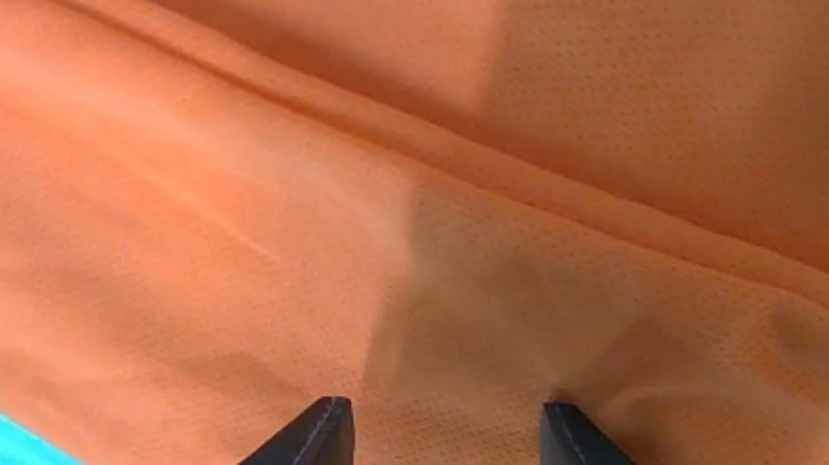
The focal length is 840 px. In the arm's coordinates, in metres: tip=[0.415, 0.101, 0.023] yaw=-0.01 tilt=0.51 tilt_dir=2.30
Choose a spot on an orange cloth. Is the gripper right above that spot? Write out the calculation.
Orange cloth: pixel (189, 121)
Going straight down, the gripper lands at: (459, 393)
Offset right in the picture ~ -0.054 m
Offset up in the picture ~ 0.045 m
Picture right, in the arm's axes = (cos(yaw), sin(yaw)) = (cos(-0.01), sin(-0.01)) = (1.000, -0.010)
Picture up, in the arm's axes = (-sin(yaw), cos(yaw)) = (0.010, 1.000)
Move = offset right * picture right + offset up * picture up = -0.054 * (1.000, -0.010) + 0.045 * (0.010, 1.000) = (-0.054, 0.046) m
New position = tip + move = (0.415, 0.101) + (-0.054, 0.046) = (0.361, 0.147) m
Length of the move = sqrt((-0.054)**2 + 0.046**2) = 0.071 m
Lined up (within 0.02 m)? 0.071 >= 0.02, so no
